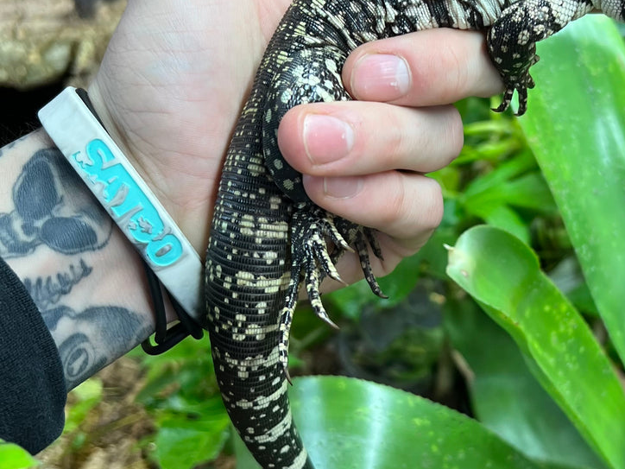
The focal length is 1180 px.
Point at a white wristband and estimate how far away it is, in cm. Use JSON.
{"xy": [127, 199], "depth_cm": 29.8}
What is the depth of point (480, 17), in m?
0.30
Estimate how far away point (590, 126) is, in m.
0.33
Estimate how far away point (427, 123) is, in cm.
30.1
